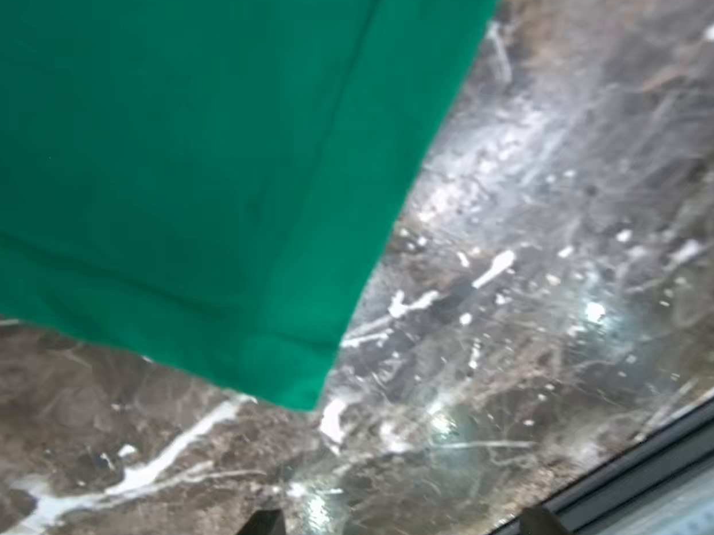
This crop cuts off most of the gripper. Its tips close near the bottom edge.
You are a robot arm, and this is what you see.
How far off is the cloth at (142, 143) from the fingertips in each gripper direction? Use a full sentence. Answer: Move the gripper 53 mm left, 81 mm up and 22 mm forward.
